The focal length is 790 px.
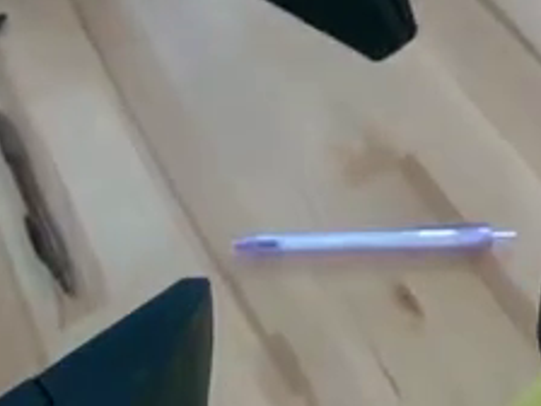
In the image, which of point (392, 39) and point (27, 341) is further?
point (27, 341)

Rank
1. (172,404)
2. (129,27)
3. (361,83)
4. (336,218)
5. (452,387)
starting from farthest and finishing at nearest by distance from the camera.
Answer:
(129,27), (361,83), (336,218), (452,387), (172,404)

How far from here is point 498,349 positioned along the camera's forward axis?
1.194ft

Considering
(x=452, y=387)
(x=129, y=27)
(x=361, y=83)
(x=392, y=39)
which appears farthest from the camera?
(x=129, y=27)

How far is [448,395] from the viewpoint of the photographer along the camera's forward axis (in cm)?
36.1

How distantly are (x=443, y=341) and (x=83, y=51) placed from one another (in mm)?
294

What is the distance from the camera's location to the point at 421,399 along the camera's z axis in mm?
362

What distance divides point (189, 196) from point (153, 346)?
361 millimetres

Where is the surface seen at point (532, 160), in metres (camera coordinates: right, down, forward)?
(0.137, -0.022, 0.402)

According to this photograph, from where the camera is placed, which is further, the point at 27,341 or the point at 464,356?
the point at 27,341

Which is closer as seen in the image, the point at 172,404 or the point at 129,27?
the point at 172,404

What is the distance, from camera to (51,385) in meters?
0.074

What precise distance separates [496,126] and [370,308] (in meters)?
0.120

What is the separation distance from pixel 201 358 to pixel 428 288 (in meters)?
0.303

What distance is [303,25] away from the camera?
47.8 cm

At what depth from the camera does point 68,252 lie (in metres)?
0.443

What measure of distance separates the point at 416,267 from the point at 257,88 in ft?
0.485

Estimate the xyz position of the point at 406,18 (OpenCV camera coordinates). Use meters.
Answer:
(0.035, -0.047, 0.198)

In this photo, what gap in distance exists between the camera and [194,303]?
0.312 ft

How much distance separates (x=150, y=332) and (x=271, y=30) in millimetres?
415

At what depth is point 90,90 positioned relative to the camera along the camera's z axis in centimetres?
49.4

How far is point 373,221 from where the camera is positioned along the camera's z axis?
0.409 metres

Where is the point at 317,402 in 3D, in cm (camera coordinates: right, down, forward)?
(2.3, 9.4, 37.4)
